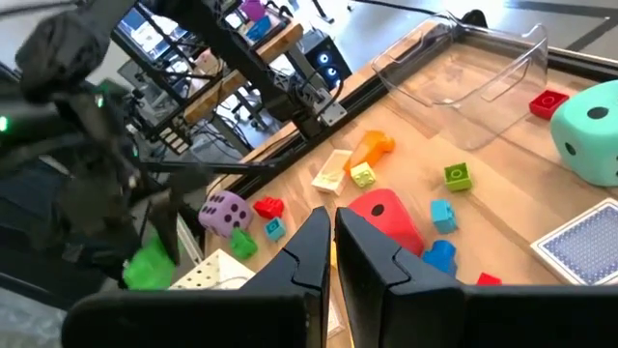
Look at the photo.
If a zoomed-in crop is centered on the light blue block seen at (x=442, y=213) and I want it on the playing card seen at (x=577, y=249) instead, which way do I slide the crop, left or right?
Right.
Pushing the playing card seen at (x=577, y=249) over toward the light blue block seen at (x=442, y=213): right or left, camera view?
Left.
